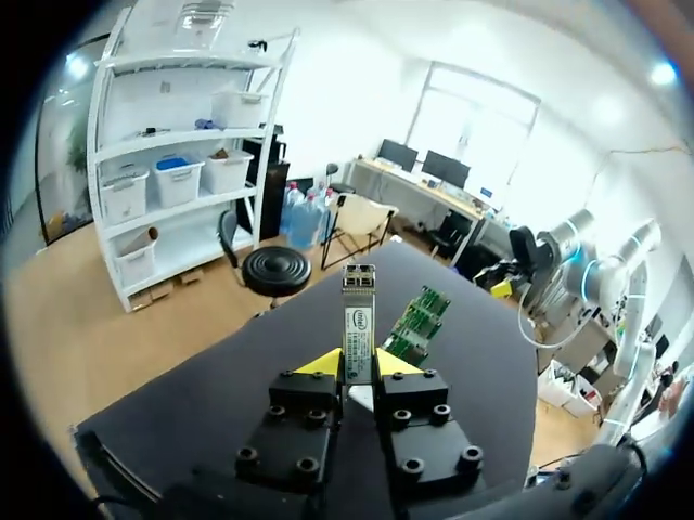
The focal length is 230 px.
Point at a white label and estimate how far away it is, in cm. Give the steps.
Pixel: (358, 316)
Edge pixels: (345, 345), (372, 345)
Apparent size = 372 − 345 = 27 px
Physical size ≈ 1.5 cm
Depth = focal length × physical size / apparent size = 230 × 1.5 / 27 = 12.8 cm
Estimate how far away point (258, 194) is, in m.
1.454
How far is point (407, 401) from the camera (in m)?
0.078
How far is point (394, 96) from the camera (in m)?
2.708
